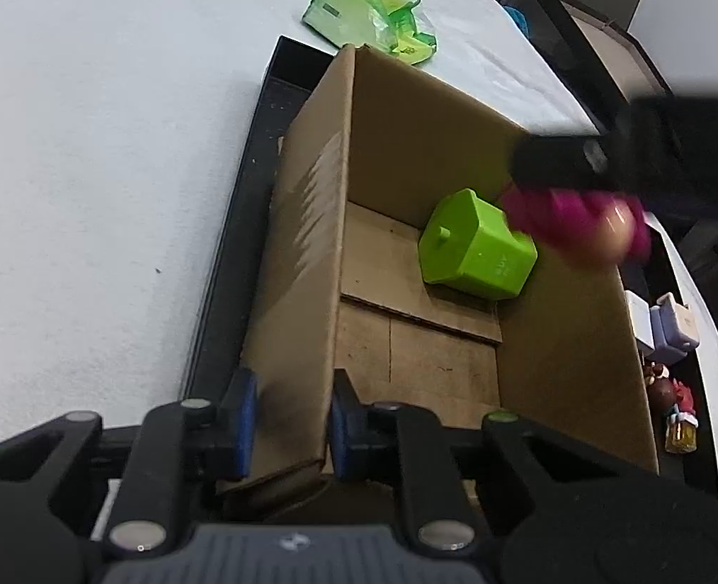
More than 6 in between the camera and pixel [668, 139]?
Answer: No
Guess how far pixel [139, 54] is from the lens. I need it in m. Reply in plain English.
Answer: Pixel [139, 54] appears at a camera distance of 0.307 m.
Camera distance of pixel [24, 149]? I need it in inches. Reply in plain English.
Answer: The z-distance from the camera to pixel [24, 149] is 9.0 in.
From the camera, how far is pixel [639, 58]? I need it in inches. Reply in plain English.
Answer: Seen from the camera, pixel [639, 58] lies at a depth of 38.0 in.
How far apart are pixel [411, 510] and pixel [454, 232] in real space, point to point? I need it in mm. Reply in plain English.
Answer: Straight-line distance, pixel [411, 510] to pixel [454, 232]: 228 mm.
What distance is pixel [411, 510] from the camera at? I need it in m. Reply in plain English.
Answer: Seen from the camera, pixel [411, 510] lies at a depth of 0.068 m.
